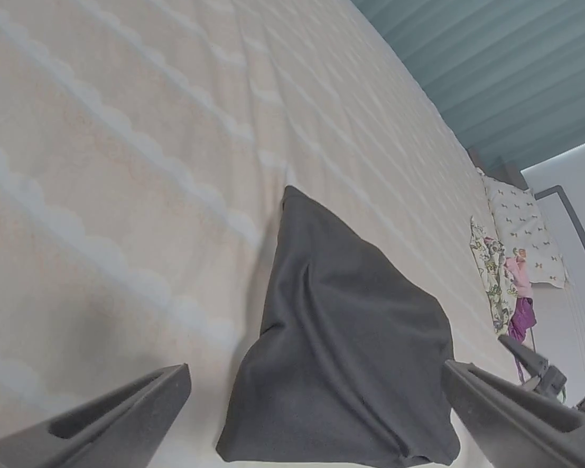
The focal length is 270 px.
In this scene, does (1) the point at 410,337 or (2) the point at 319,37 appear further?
(2) the point at 319,37

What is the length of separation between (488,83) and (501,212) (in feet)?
2.576

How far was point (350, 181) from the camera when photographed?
330 millimetres

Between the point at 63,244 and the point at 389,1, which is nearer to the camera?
the point at 63,244

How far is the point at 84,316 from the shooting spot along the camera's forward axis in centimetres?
11.7

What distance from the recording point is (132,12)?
191mm

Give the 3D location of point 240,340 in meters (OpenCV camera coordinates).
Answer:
(-0.034, 0.068, 0.169)

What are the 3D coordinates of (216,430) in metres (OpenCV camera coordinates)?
(-0.046, 0.115, 0.137)

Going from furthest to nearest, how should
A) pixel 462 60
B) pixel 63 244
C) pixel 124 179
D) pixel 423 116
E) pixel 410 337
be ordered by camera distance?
pixel 462 60 → pixel 423 116 → pixel 410 337 → pixel 124 179 → pixel 63 244

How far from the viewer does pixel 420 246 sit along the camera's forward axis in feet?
1.355

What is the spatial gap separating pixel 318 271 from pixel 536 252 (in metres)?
1.425

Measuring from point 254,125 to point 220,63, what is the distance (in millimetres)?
78

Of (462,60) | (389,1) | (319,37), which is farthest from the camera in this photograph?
(462,60)

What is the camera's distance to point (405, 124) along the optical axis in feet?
2.025

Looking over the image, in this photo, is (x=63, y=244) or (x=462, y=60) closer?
(x=63, y=244)

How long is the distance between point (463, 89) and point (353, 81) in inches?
53.60

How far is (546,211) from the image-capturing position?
123.5 cm

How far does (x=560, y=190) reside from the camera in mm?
1216

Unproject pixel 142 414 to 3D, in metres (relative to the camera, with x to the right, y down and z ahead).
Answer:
(-0.044, 0.052, 0.066)

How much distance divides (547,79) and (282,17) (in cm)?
173.4

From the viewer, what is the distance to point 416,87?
39.85 inches

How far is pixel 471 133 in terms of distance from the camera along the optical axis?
60.81 inches
